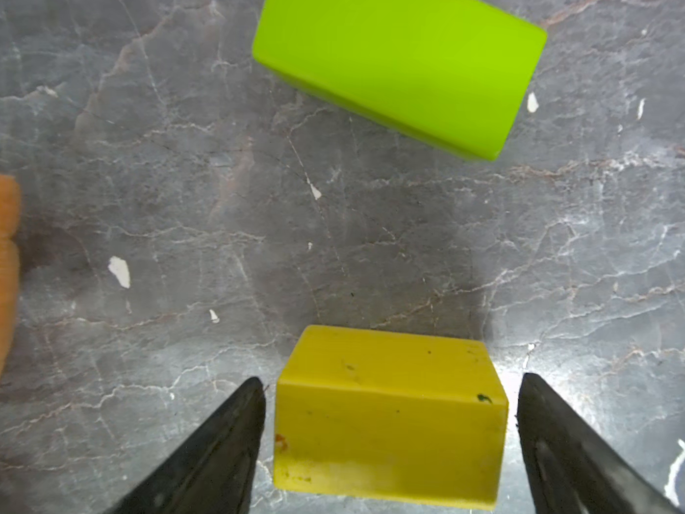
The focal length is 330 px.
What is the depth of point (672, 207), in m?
0.102
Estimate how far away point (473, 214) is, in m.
0.104
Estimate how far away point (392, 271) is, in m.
0.107
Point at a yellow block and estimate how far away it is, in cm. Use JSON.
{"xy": [390, 406], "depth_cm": 7.8}
